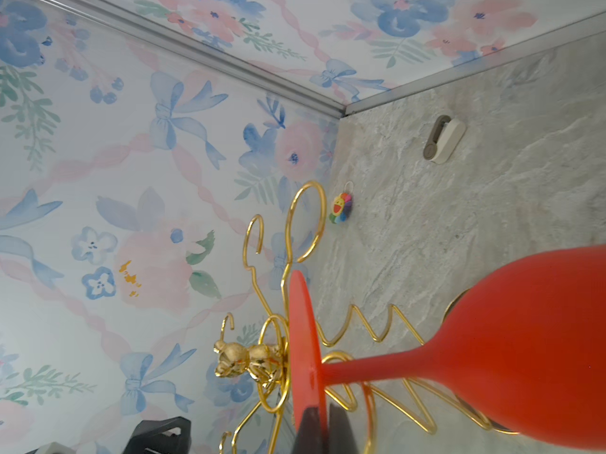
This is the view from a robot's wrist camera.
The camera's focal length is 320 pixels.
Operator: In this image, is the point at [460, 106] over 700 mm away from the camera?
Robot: no
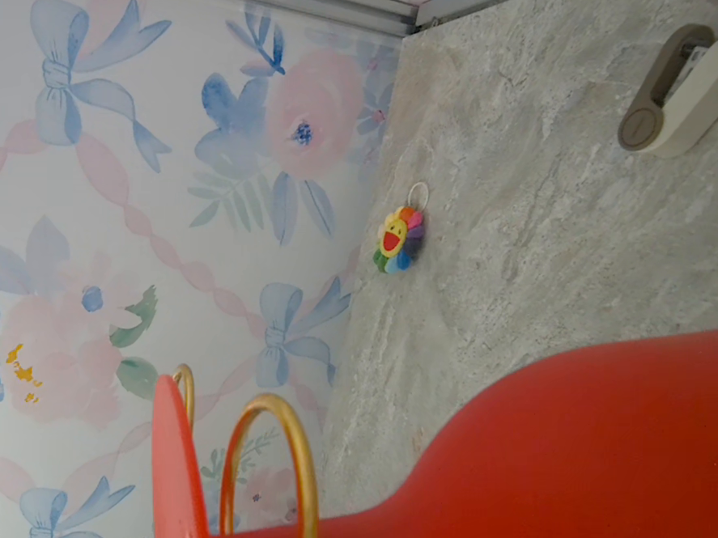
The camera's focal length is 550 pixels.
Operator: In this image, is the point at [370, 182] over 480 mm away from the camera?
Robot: yes
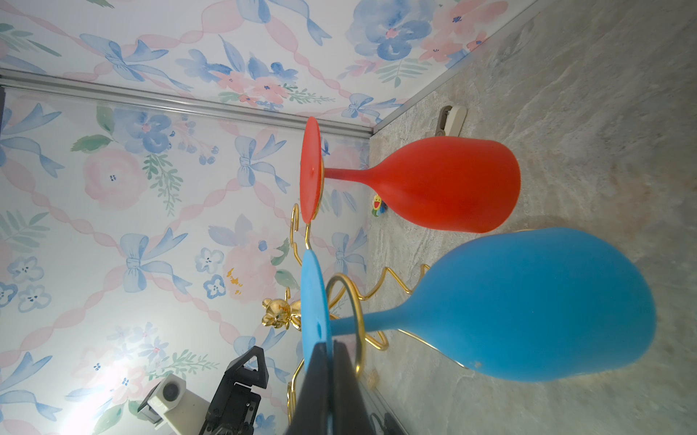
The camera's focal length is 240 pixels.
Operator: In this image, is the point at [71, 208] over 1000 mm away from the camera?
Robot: no
